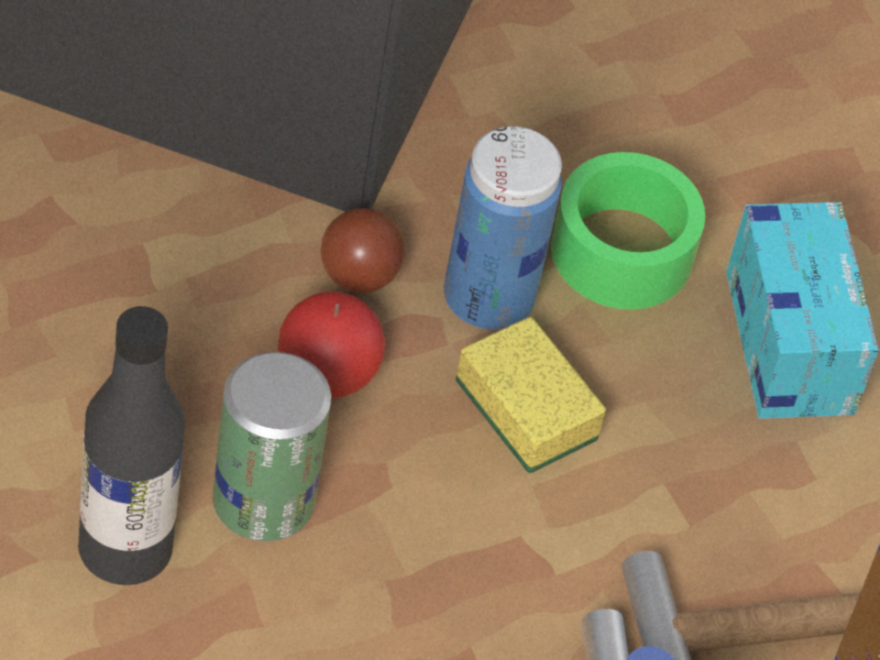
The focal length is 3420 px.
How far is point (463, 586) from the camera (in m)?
2.178
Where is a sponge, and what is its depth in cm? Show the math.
Location: (530, 394)
Edge pixels: (486, 338), (575, 451)
Size in pixels = √((575 − 486)² + (451 − 338)²) = 144 px
Physical size ≈ 9.5 cm
Distance from the camera = focal length × physical size ÷ size in pixels = 3420 × 9.5 ÷ 144 = 225.6 cm
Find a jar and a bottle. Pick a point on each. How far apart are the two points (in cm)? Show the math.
Jar: at (502, 227), depth ≈ 221.1 cm
Bottle: at (132, 458), depth ≈ 204.0 cm
Gap across the image ≈ 26.6 cm
Depth gap = 221.1 − 204.0 = 17.1 cm
Straight-line distance = √(gap across the image² + depth gap²) = √(26.6² + 17.1²) = 31.6 cm
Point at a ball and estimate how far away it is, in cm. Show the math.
Location: (362, 250)
Edge pixels: (336, 217), (388, 282)
Size in pixels = √((388 − 336)² + (282 − 217)²) = 83 px
Physical size ≈ 5.6 cm
Distance from the camera = focal length × physical size ÷ size in pixels = 3420 × 5.6 ÷ 83 = 230.7 cm
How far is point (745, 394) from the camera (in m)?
2.296
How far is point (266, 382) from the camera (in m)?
2.106
